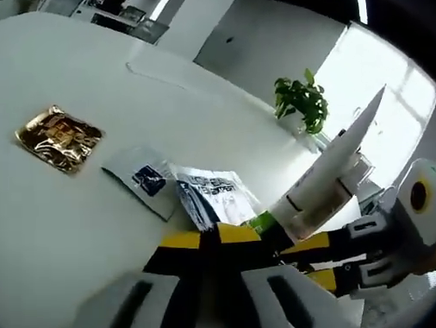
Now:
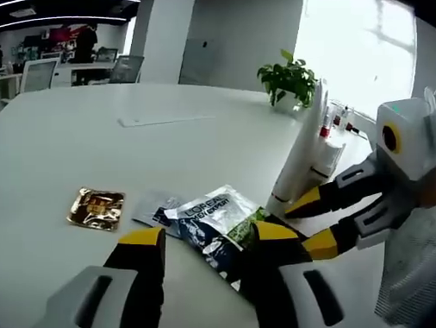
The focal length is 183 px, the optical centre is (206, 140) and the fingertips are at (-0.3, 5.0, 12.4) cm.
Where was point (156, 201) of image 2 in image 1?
[144, 157]
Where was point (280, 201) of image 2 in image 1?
[293, 208]
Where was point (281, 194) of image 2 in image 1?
[298, 201]
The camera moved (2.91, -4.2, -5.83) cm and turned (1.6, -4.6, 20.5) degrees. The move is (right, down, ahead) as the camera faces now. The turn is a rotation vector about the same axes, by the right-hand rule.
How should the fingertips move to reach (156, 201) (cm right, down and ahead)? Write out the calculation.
Same point in image 1: (144, 157)
Lens distortion: too large to triangulate
Depth by eye ≈ 22.0 cm
Right of the camera ≈ -6.4 cm
Down from the camera ≈ 7.9 cm
Offset = (right, down, depth) - fingertips = (-6.4, 7.9, 22.0) - (-0.3, 5.0, 12.4) = (-6.1, 2.9, 9.6) cm
Would the fingertips close on that exact spot? no
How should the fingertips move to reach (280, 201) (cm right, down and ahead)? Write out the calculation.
Same point in image 1: (293, 208)
Lens distortion: too large to triangulate
Depth by eye ≈ 21.5 cm
Right of the camera ≈ 9.7 cm
Down from the camera ≈ 7.9 cm
Offset = (right, down, depth) - fingertips = (9.7, 7.9, 21.5) - (-0.3, 5.0, 12.4) = (10.0, 2.9, 9.1) cm
Would the fingertips close on that exact spot? no
